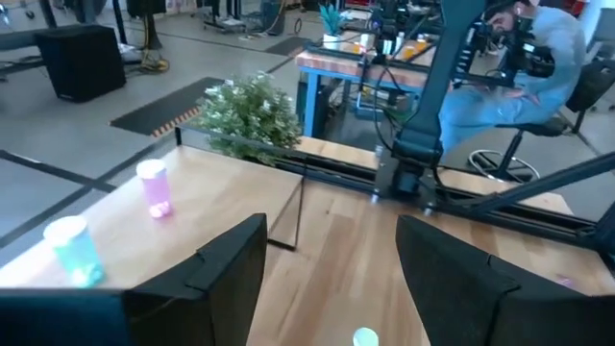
The TCP must translate sideways to align with the translucent pink bottle at (x=150, y=167), by one hundred seventy-three millimetres to the left.
Compared with the fingertips, the white cap at (x=67, y=227) sits off to the side by two hundred one millimetres to the left.
In the gripper's forward direction, the gap from the tips to the translucent pink bottle at (x=150, y=167) measures two hundred two millimetres.
